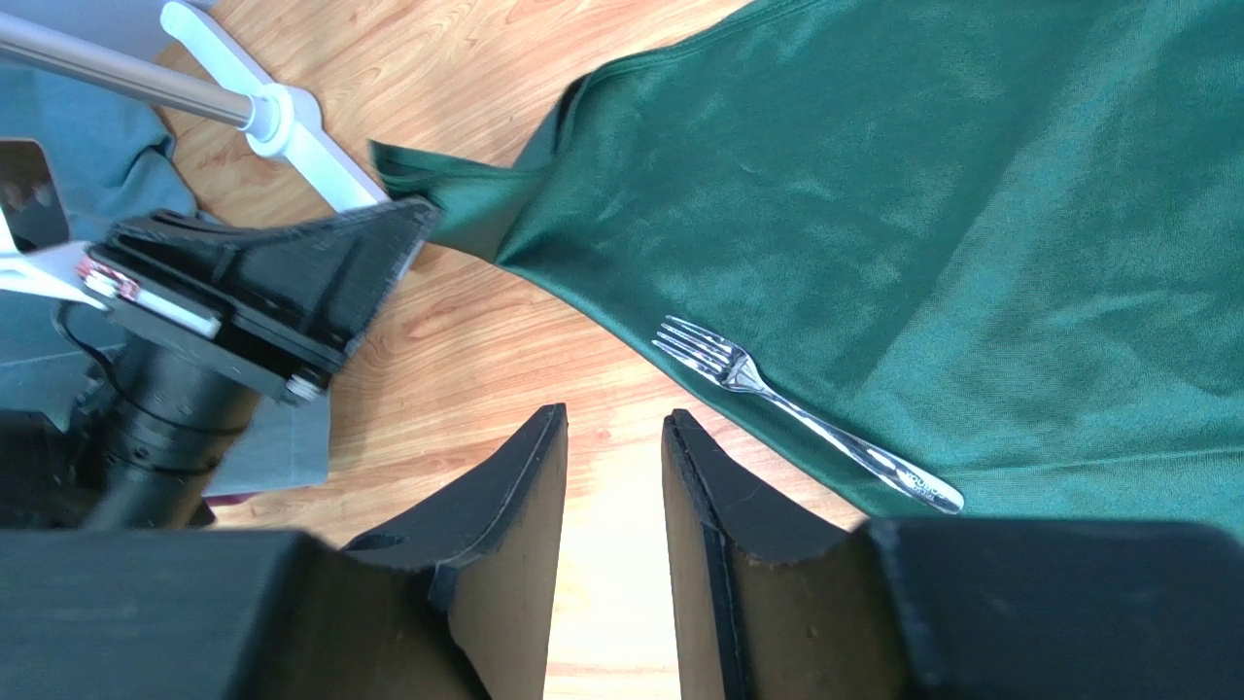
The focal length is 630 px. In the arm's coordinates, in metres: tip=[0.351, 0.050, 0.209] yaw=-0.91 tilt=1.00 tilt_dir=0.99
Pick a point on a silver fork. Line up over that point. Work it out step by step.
Silver fork: pixel (719, 361)
Spot straight below the gripper: (789, 394)
Gap right in the image ~ -0.036 m
Gap up in the image ~ 0.018 m
Image right, in the arm's axes = (cos(yaw), sin(yaw)) = (cos(-0.91), sin(-0.91)) = (0.614, -0.790)
Image up, in the arm's axes = (-sin(yaw), cos(yaw)) = (0.790, 0.614)
Move = gap right * image right + gap up * image up = -0.036 * (0.614, -0.790) + 0.018 * (0.790, 0.614) = (-0.008, 0.039) m
Target = tip + move = (0.351, 0.050) + (-0.008, 0.039) = (0.343, 0.089) m
Distance to move = sqrt((-0.008)**2 + 0.039**2) = 0.040 m
Lined up before moving (within 0.02 m)? 0.040 >= 0.02, so no
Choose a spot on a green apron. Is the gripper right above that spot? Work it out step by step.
Green apron: pixel (914, 188)
Spot straight below the gripper: (789, 394)
Gap right in the image ~ 0.060 m
Gap up in the image ~ 0.097 m
Image right, in the arm's axes = (cos(yaw), sin(yaw)) = (cos(-0.91), sin(-0.91)) = (0.614, -0.790)
Image up, in the arm's axes = (-sin(yaw), cos(yaw)) = (0.790, 0.614)
Move = gap right * image right + gap up * image up = 0.060 * (0.614, -0.790) + 0.097 * (0.790, 0.614) = (0.113, 0.012) m
Target = tip + move = (0.351, 0.050) + (0.113, 0.012) = (0.464, 0.062) m
Distance to move = sqrt(0.113**2 + 0.012**2) = 0.114 m
Lined up (within 0.02 m)? 0.114 >= 0.02, so no
